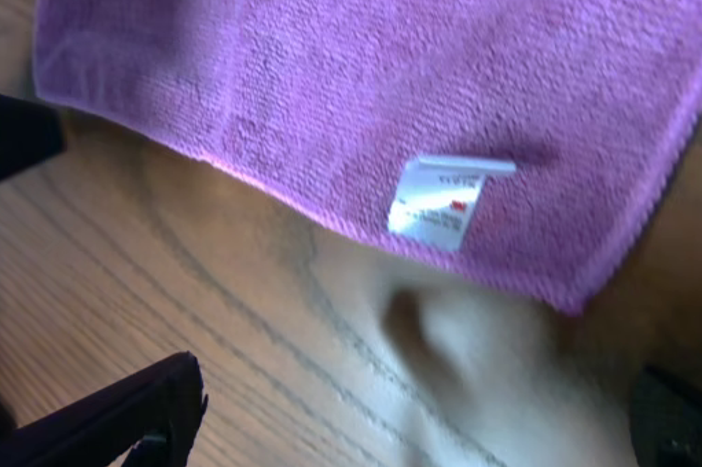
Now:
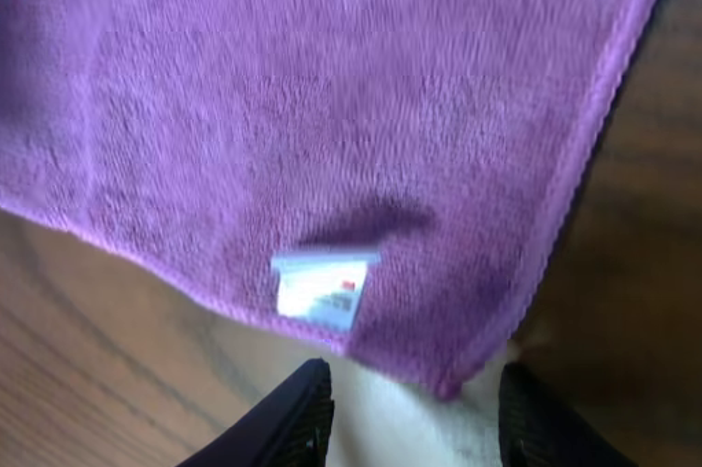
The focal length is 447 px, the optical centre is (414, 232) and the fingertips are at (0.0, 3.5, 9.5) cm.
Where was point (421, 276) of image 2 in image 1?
[533, 197]
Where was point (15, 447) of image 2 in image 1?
[102, 373]
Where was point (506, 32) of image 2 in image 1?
out of view
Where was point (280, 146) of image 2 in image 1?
[411, 75]
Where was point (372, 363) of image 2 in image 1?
[490, 278]
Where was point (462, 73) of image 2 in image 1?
[601, 1]
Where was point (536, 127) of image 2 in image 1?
[664, 56]
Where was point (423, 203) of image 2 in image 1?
[543, 127]
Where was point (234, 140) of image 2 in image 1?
[363, 76]
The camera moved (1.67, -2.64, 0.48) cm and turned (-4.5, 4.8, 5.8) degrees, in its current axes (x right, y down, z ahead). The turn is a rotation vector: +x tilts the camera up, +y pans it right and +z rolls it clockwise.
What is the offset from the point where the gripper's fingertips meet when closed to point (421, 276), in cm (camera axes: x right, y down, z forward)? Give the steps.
Same point in image 1: (533, 197)
Lens distortion: small
Without the rotation = (533, 197) rotated by (4.5, -4.8, -5.8) degrees = (489, 152)
Shift in y = 152 - 276 = -124 px
Pixels from centre = 152 - 232 = -80 px
Depth = (focal length × move down - pixels from centre × move ahead) / shift = (447 × (-2.64) - (-80) × 0.48) / (-124) = (-1180.08 - (-38.4)) / (-124) = -1141.68 / (-124) = 9.2 cm
Right of the camera = (x - centre x) × depth / focal length = (421 - 414) × 9.2 / 447 = 0.1 cm
Down from the camera = (y - centre y) × depth / focal length = (276 - 232) × 9.2 / 447 = 0.9 cm
Offset = (right, down, depth) - fingertips = (0.1, 0.9, 9.2) - (0.0, 3.5, 9.5) = (0.1, -2.6, -0.3) cm
If I closed now, would that point be between the fingertips? no
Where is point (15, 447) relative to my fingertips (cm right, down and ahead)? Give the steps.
Same point in image 1: (102, 373)
Lens distortion: small
Without the rotation = (102, 373) rotated by (4.5, -4.8, -5.8) degrees = (67, 376)
Shift in y = 376 - 447 = -71 px
Pixels from centre = 376 - 232 = 144 px
Depth = (focal length × move down - pixels from centre × move ahead) / shift = (447 × (-2.64) - 144 × 0.48) / (-71) = (-1180.08 - 69.12) / (-71) = -1249.2 / (-71) = 17.6 cm
Right of the camera ≈ -15.9 cm
Down from the camera ≈ 8.5 cm
Offset = (right, down, depth) - fingertips = (-15.9, 8.5, 17.6) - (0.0, 3.5, 9.5) = (-15.9, 5.0, 8.1) cm
If I closed now, would that point be between the fingertips? no
